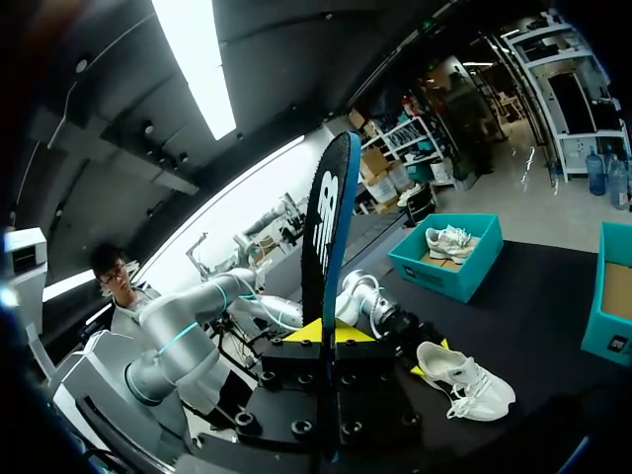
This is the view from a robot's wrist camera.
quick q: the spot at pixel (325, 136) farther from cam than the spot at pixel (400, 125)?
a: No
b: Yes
b: Yes
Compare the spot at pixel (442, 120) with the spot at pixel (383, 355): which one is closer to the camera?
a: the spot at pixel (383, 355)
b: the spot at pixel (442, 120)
a: the spot at pixel (383, 355)
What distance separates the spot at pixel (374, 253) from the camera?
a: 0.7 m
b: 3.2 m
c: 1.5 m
c: 1.5 m
